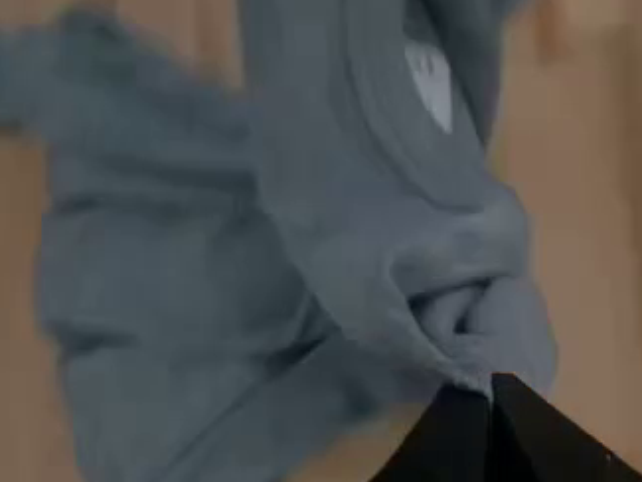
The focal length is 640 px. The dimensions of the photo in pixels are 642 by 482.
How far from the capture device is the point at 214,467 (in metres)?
0.333

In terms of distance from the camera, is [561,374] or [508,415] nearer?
[508,415]

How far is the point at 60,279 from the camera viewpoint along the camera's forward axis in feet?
1.207

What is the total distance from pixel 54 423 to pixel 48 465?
0.83 inches

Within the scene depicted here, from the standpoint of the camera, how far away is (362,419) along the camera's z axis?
34.0 centimetres

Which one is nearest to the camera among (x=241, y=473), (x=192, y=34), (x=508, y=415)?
(x=508, y=415)

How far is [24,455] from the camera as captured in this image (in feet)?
1.154

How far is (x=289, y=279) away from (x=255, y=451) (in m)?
0.091

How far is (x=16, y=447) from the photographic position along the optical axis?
35.3 cm

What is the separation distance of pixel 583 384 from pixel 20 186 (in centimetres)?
33.7

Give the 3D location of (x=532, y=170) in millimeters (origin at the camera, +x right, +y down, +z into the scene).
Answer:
(129, -43, 383)

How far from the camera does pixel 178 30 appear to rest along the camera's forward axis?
41.2 cm

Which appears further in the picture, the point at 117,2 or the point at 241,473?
the point at 117,2

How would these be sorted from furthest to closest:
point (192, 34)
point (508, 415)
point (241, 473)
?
point (192, 34) > point (241, 473) > point (508, 415)

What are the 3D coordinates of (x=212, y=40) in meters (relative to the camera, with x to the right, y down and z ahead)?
(-0.063, -0.120, 0.410)

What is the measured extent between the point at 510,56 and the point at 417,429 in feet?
1.211

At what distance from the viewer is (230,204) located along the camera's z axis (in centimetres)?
36.9

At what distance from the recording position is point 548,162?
1.261ft

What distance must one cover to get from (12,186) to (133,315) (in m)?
0.104

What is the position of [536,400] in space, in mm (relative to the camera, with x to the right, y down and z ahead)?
(31, 23, 87)

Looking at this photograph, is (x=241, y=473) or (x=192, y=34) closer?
(x=241, y=473)

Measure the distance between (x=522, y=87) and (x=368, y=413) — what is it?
222 mm

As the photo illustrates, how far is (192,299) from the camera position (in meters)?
0.357
